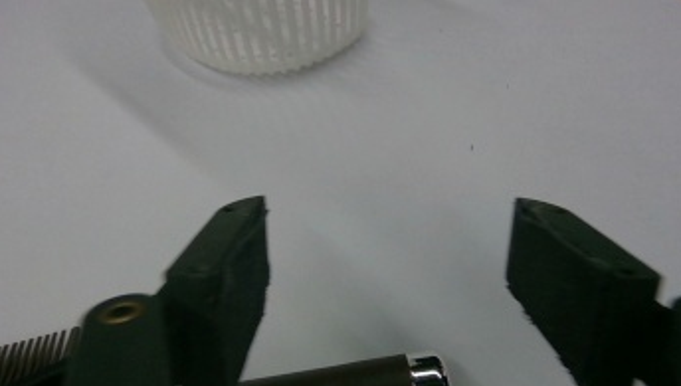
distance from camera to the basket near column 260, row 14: 19.1 cm
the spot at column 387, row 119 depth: 19.9 cm
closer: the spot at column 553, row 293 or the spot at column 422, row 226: the spot at column 553, row 293
